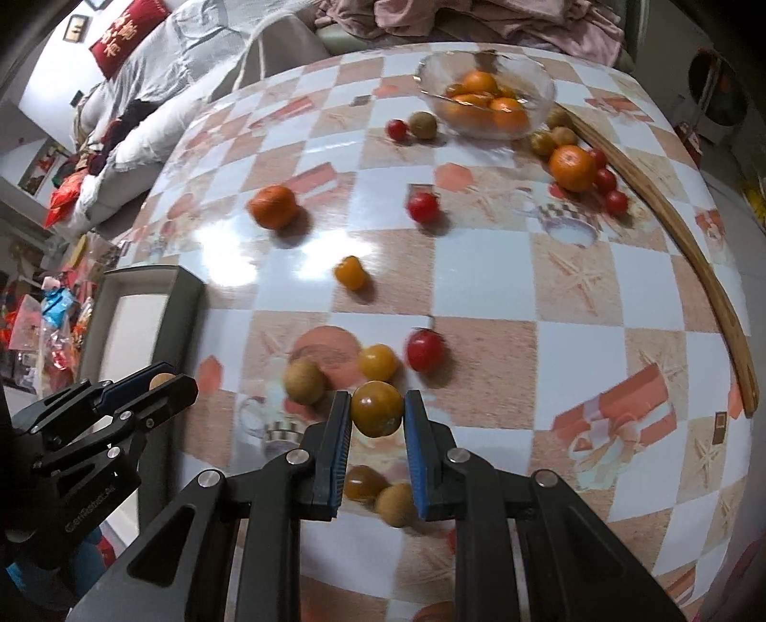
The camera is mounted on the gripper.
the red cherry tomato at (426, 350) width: 21 mm
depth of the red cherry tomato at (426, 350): 154 mm
